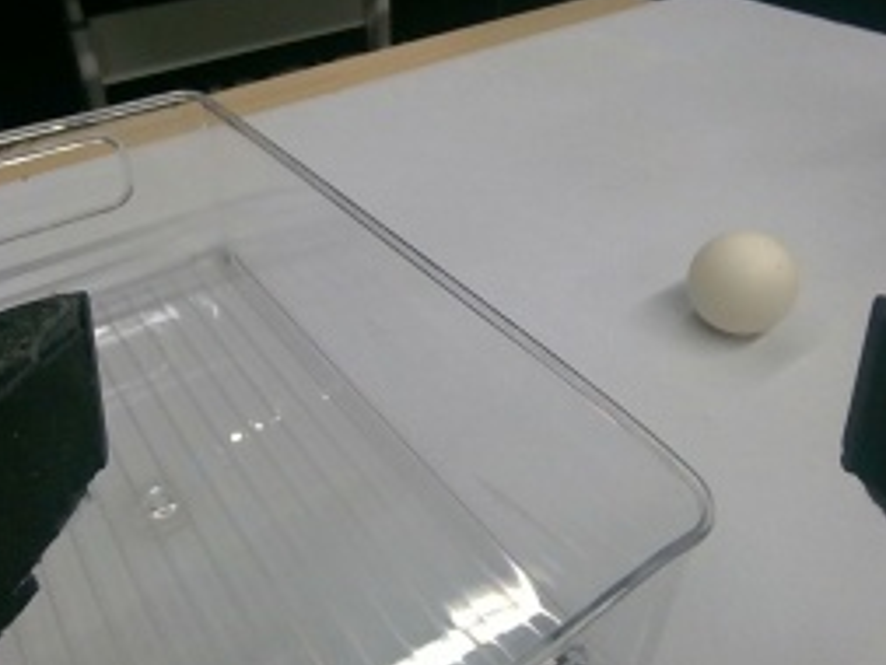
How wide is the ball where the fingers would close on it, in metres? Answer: I'd estimate 0.037 metres.
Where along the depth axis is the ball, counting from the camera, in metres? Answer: That's 0.278 metres.
